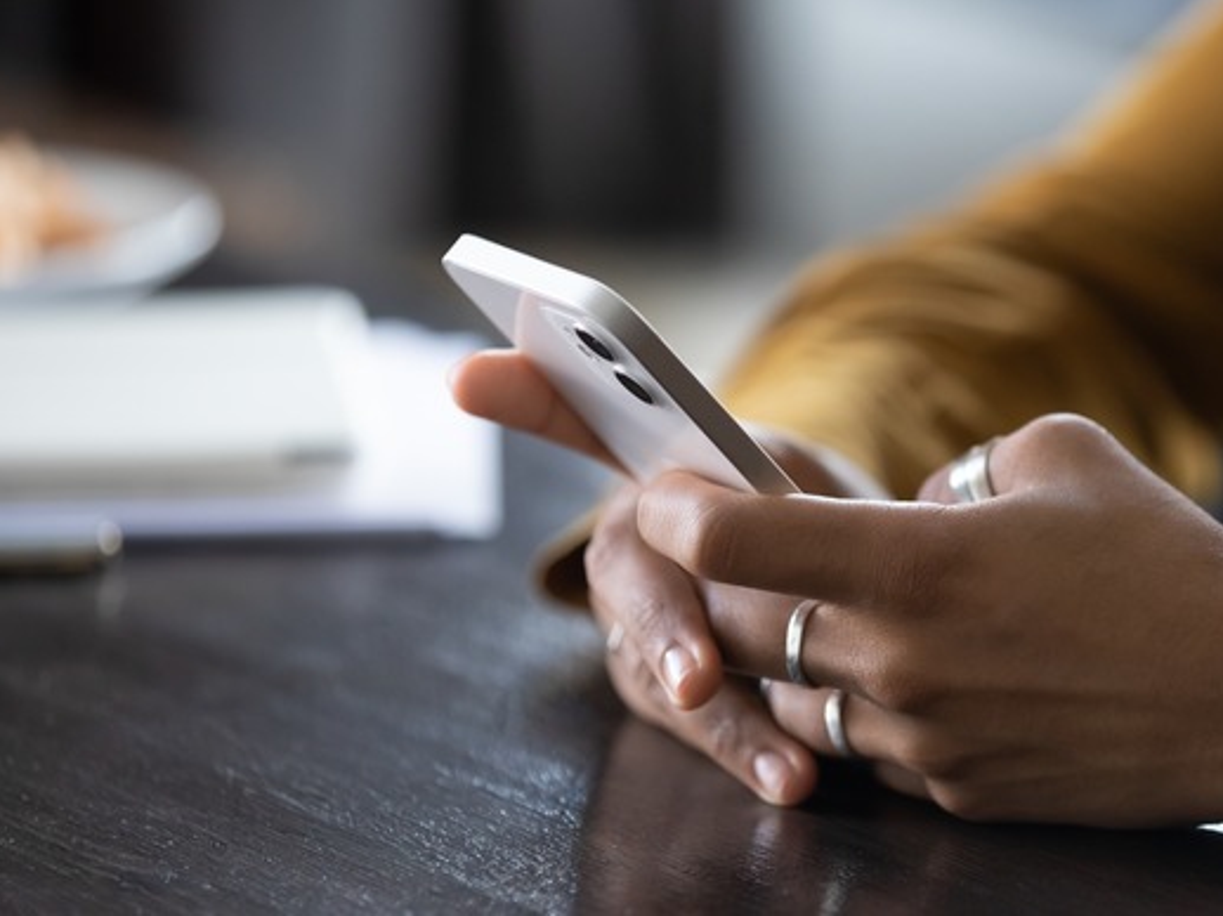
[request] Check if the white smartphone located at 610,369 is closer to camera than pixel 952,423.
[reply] Yes
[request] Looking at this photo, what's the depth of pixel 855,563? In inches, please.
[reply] 30.0in
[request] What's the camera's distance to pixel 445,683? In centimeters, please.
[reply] 89.1cm
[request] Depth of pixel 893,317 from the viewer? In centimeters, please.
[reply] 109.8cm
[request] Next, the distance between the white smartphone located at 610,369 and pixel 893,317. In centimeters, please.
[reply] 32.4cm
